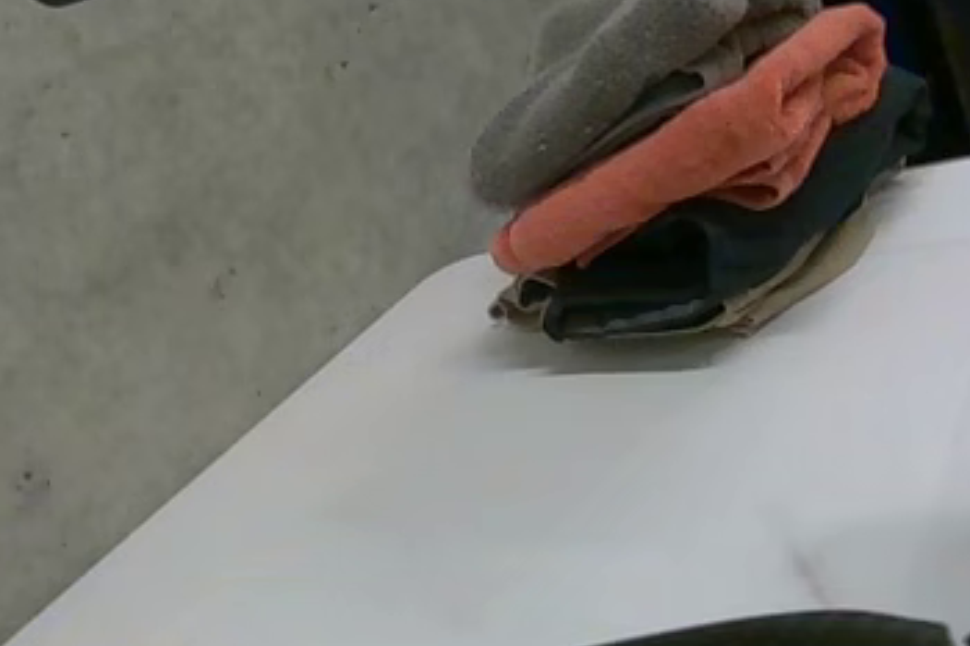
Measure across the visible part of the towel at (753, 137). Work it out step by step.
Physical size ≈ 22.5 cm
Endpoints: (562, 265), (883, 52)
Apparent size = sqrt((883 - 562)^2 + (265 - 52)^2) = 385 px
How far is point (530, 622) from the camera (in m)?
0.467
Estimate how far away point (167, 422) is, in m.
0.793
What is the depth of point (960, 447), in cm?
45.4
